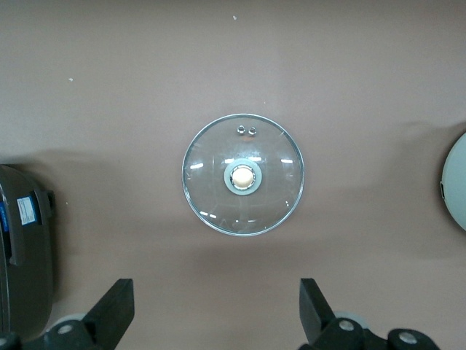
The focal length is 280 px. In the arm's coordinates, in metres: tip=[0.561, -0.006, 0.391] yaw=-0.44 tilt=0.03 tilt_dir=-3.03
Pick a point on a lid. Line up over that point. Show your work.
Lid: pixel (243, 165)
Going straight down, the gripper lands at: (234, 192)
Gap right in the image ≈ 0.018 m
Gap up in the image ≈ 0.048 m
Image right, in the arm's axes = (cos(yaw), sin(yaw)) = (cos(-0.44), sin(-0.44)) = (0.905, -0.426)
Image up, in the arm's axes = (-sin(yaw), cos(yaw)) = (0.426, 0.905)
Move = gap right * image right + gap up * image up = 0.018 * (0.905, -0.426) + 0.048 * (0.426, 0.905) = (0.037, 0.036) m
Goal = tip + move = (0.561, -0.006) + (0.037, 0.036) = (0.598, 0.030) m
Distance to move = sqrt(0.037^2 + 0.036^2) = 0.052 m
Lined up already (within 0.02 m)? 0.052 >= 0.02, so no
